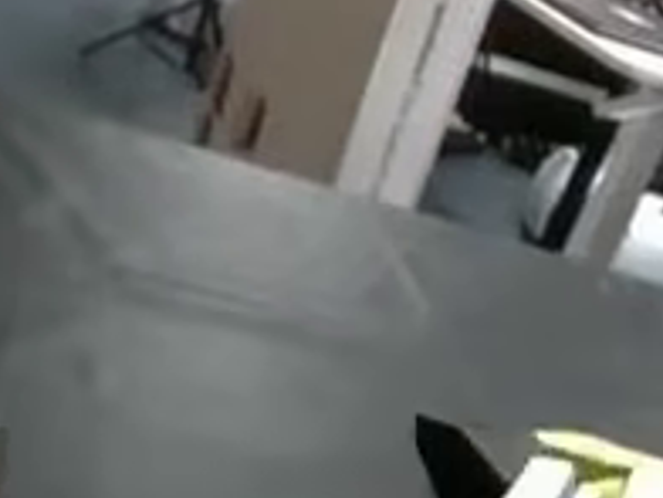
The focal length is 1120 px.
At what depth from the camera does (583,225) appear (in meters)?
1.82

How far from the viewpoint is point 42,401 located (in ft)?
1.23

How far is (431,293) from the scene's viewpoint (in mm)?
589

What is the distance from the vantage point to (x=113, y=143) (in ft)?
1.99

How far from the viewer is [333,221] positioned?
24.73 inches

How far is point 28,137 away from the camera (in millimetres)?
573

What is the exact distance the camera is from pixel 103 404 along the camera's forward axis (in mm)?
390
